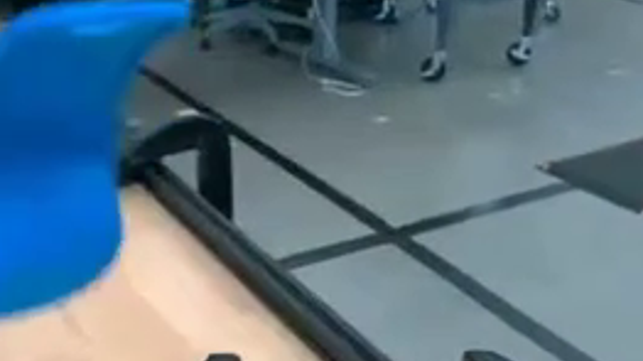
What's the depth of the spot at pixel (317, 57) in this frame?
[A] 1.83 m
[B] 3.66 m
Answer: [B]
the camera and the spot at pixel (364, 121) less than 7 m apart?
[A] Yes
[B] No
Answer: [A]
Which is farther away in this picture, the spot at pixel (67, 281) or the spot at pixel (639, 8)?
[A] the spot at pixel (639, 8)
[B] the spot at pixel (67, 281)
Answer: [A]
Which is the more faraway one, the spot at pixel (420, 332) or the spot at pixel (447, 99)?
[A] the spot at pixel (420, 332)
[B] the spot at pixel (447, 99)
Answer: [B]
